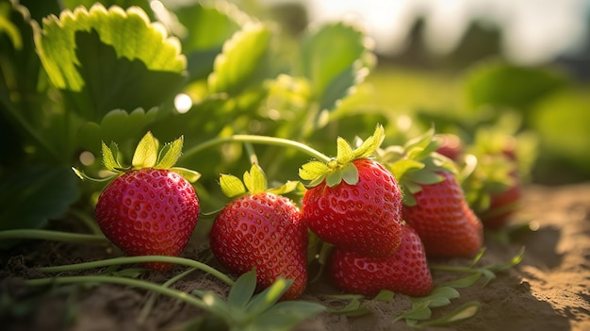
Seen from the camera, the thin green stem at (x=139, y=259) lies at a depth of 26 centimetres.
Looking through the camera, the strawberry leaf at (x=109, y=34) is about 29 centimetres away.
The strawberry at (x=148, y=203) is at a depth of 26 centimetres.
